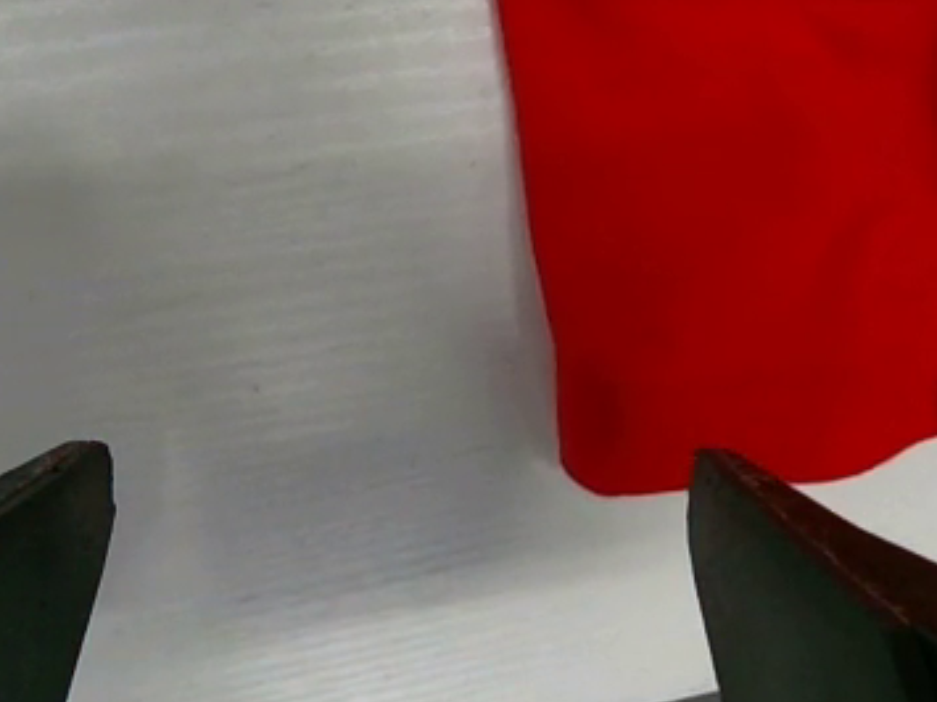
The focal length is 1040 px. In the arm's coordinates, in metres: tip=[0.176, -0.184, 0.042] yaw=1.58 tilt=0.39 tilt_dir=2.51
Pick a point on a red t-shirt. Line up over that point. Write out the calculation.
Red t-shirt: at (901, 19)
Spot straight below the gripper: (356, 351)
Error right in the image ~ 0.085 m
Error up in the image ~ 0.051 m
Image right, in the arm's axes = (cos(yaw), sin(yaw)) = (cos(1.58), sin(1.58)) = (-0.009, 1.000)
Image up, in the arm's axes = (-sin(yaw), cos(yaw)) = (-1.000, -0.009)
Move = error right * image right + error up * image up = 0.085 * (-0.009, 1.000) + 0.051 * (-1.000, -0.009) = (-0.052, 0.085) m
Goal = tip + move = (0.176, -0.184) + (-0.052, 0.085) = (0.124, -0.099) m
Distance to move = sqrt((-0.052)**2 + 0.085**2) = 0.100 m
Lined up already (within 0.02 m)? 0.100 >= 0.02, so no
